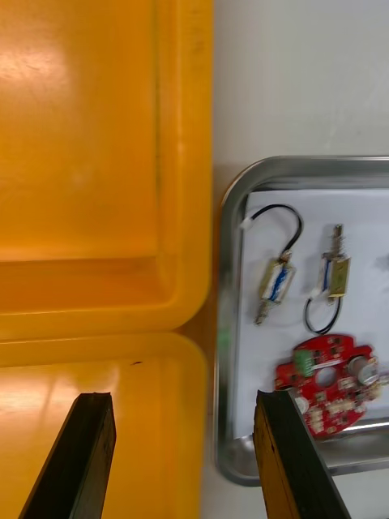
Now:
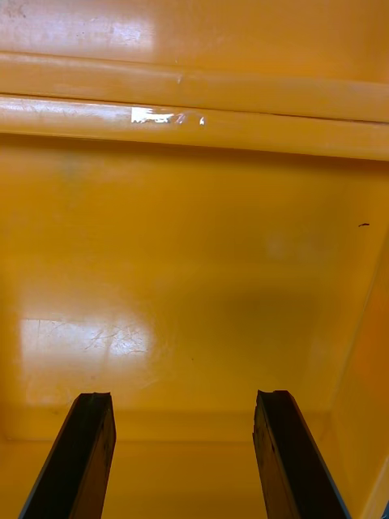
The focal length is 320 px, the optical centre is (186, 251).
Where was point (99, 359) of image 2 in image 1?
out of view
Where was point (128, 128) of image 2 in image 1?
out of view
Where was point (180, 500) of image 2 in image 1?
out of view
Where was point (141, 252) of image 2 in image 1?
out of view
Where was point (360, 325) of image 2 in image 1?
[162, 445]
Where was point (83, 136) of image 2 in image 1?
out of view
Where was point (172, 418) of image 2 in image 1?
out of view
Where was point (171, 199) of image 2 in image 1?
out of view
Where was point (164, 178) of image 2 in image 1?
out of view
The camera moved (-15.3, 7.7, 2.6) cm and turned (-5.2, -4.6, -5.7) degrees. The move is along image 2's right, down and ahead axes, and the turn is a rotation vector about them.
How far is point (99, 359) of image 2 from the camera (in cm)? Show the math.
Match in image 1: out of view, so can't triangulate
Estimated depth ≈ 25.8 cm
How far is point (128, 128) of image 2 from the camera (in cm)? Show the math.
Match in image 1: out of view, so can't triangulate
Estimated depth ≈ 13.7 cm
